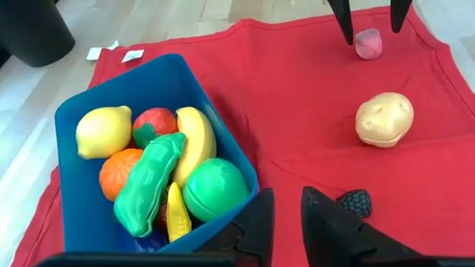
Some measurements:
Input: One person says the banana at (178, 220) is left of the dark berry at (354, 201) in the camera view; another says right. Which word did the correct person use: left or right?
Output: Left
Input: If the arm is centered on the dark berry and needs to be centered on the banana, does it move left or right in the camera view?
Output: Left
